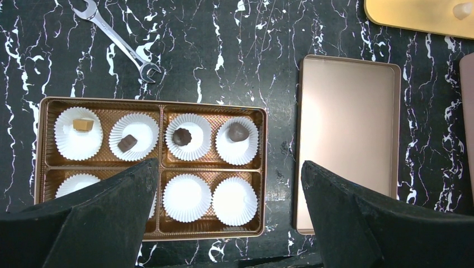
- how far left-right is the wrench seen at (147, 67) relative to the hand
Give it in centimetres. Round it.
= left: 14
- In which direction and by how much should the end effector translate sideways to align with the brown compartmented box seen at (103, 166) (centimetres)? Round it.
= left: 19
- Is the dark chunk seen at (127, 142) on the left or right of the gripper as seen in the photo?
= left
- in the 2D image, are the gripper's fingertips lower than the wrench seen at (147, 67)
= yes
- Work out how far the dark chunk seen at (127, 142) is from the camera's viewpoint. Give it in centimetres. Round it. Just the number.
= 37
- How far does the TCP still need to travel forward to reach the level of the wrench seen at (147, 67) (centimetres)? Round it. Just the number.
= 26
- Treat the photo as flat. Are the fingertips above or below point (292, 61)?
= below
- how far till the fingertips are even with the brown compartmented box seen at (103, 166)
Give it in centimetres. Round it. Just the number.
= 11
